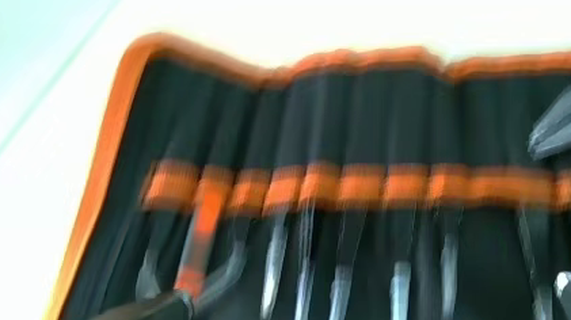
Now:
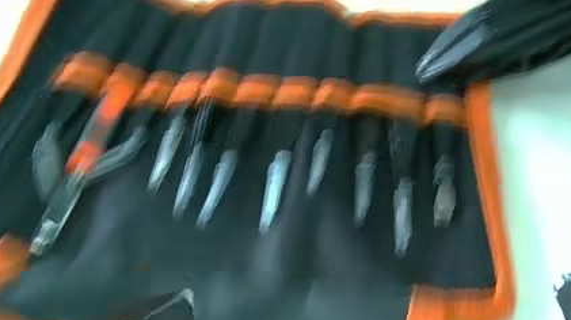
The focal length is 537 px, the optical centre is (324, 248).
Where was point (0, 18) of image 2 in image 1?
[77, 125]
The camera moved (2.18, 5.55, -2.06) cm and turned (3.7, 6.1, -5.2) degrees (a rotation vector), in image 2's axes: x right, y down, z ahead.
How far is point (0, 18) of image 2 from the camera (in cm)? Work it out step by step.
In image 1: (77, 125)
Lens distortion: small
Corrected for the turn = (77, 125) rotated by (-3.7, -6.1, 5.2) degrees = (20, 130)
Disparity in y = 130 - 18 = 112 px
Pixels from centre = 130 - 248 = -118 px
Depth = (focal length · move down - pixels from centre · move ahead) / disparity = (537 · 5.55 - (-118) · (-2.06)) / 112 = (2980.35 - 243.08) / 112 = 2737.27 / 112 = 24.4 cm
